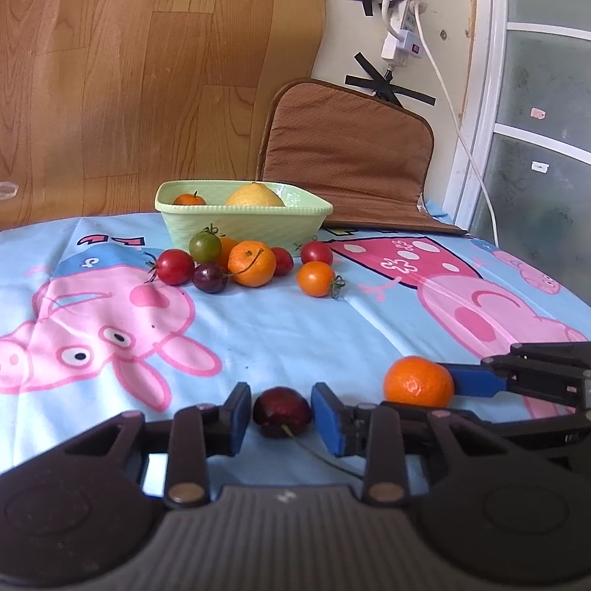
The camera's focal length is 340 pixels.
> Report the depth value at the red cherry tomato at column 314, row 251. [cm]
It's roughly 29.6 centimeters from the lens.
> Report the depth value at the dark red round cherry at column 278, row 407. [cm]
It's roughly 14.2 centimeters from the lens.
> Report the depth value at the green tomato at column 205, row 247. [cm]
It's roughly 24.8 centimeters from the lens.
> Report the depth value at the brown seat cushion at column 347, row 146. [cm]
It's roughly 54.0 centimeters from the lens.
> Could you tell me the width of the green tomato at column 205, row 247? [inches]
Maybe 1.0 inches.
